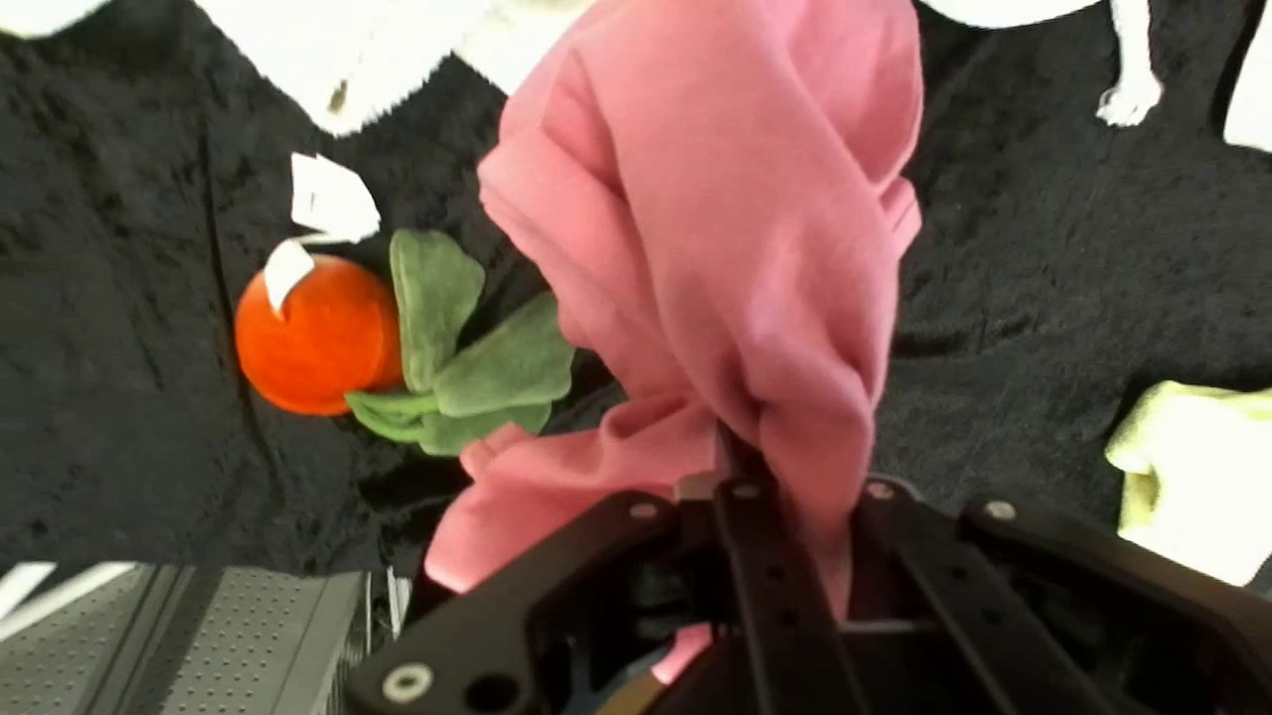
> Does the red plush ball surpass 38 mm in width? (Y/N)
Y
> Camera-to-pink cloth range? Measure in millimeters. Roughly is fine.
119 mm or so.
> distance from camera to the red plush ball? Measure in millimeters. Roughly is fine.
Somewhere near 319 mm.
